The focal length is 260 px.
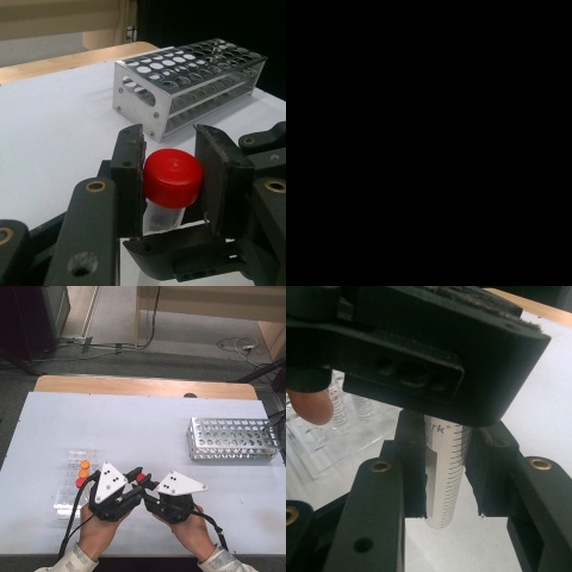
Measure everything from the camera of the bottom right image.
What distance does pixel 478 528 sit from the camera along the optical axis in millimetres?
187

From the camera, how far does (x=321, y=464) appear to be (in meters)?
0.218

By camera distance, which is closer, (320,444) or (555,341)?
(320,444)

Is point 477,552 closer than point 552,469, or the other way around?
point 552,469

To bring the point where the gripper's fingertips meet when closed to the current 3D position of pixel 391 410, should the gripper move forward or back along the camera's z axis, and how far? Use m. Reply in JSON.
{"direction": "forward", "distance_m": 0.133}

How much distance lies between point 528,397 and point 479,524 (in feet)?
0.528

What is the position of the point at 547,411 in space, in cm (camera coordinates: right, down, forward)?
(12.4, -1.8, 27.1)

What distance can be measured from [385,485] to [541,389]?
0.898 feet

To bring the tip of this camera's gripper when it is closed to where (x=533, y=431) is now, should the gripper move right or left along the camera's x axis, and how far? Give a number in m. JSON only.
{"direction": "right", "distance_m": 0.093}

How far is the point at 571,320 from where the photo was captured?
18.27 inches

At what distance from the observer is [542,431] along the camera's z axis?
0.251 meters

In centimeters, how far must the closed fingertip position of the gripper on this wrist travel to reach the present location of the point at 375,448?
13.9

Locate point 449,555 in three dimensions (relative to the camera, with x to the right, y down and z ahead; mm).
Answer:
(14, 86, 174)

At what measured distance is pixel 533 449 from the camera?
23.6cm

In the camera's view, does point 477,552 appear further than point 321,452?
No

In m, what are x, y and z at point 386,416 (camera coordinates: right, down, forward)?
(-0.040, -0.012, 0.245)

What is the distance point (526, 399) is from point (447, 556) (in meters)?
0.187

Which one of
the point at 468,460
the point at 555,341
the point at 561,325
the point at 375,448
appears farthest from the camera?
the point at 561,325

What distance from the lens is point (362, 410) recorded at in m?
0.221

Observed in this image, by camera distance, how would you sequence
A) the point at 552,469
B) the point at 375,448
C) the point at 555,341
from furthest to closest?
the point at 555,341
the point at 375,448
the point at 552,469

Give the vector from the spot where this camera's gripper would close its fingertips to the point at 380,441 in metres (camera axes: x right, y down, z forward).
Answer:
(-0.053, 0.005, 0.133)

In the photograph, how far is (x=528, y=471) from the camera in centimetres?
7.9

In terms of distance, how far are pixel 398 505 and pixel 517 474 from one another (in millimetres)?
42

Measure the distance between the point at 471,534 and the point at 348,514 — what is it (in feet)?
0.473

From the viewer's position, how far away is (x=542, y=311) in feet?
1.603

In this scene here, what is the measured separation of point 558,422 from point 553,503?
21.9 centimetres

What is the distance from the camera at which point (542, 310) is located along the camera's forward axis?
49.2 centimetres
